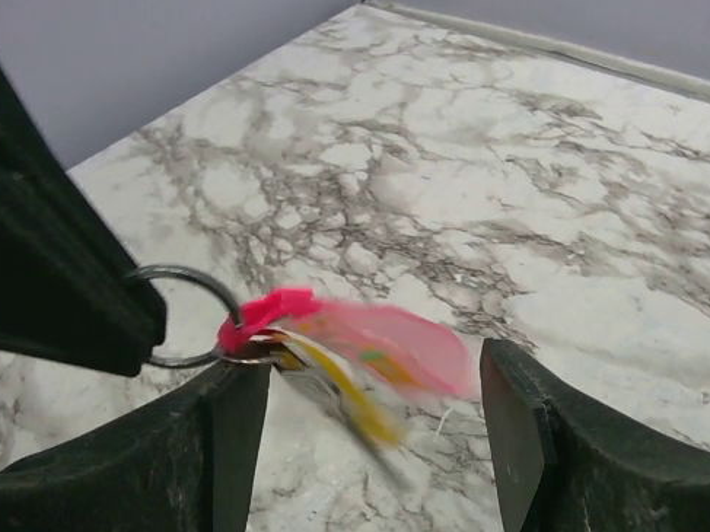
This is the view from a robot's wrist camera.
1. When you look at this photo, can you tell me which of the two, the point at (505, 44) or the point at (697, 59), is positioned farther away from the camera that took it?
The point at (505, 44)
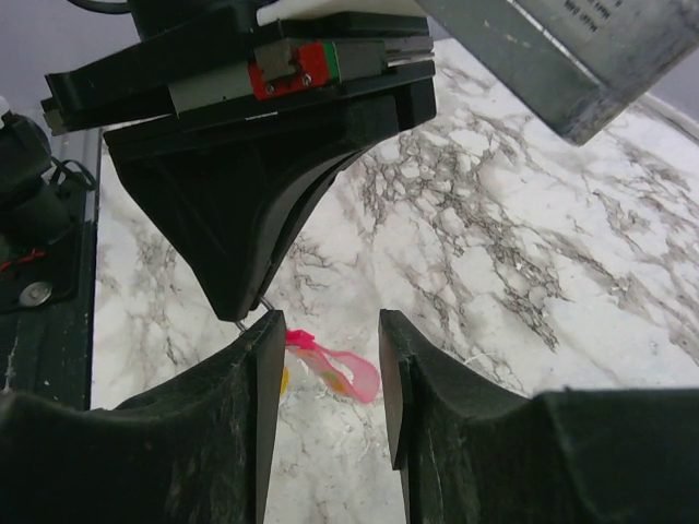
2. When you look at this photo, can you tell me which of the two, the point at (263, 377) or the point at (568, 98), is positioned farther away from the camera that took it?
The point at (263, 377)
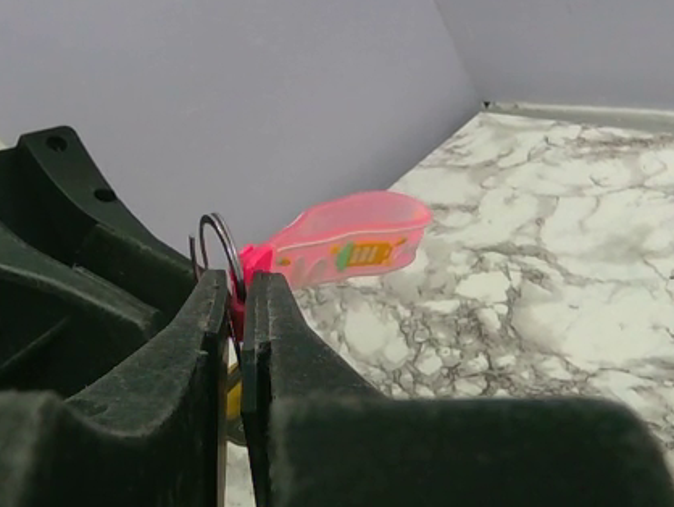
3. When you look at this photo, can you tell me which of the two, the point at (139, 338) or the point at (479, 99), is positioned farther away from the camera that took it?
The point at (479, 99)
